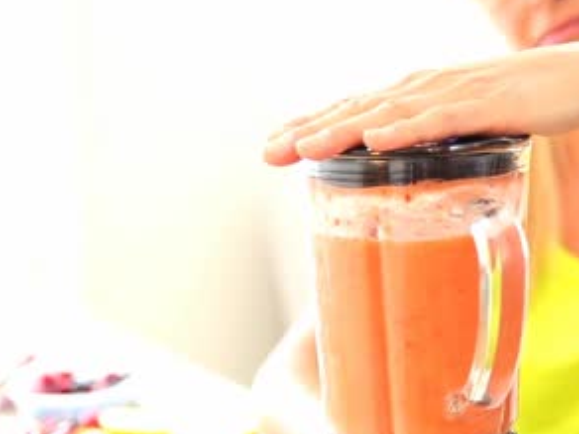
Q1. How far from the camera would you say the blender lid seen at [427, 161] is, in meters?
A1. 0.98 meters.

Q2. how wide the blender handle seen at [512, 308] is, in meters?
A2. 0.02 meters.

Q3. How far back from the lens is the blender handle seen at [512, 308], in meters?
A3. 1.00 meters.

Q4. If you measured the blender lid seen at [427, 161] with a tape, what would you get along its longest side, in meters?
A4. 0.11 meters.

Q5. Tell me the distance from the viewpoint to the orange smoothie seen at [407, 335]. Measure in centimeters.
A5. 101 centimeters.

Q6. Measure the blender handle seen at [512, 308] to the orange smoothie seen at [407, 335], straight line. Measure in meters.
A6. 0.06 meters.

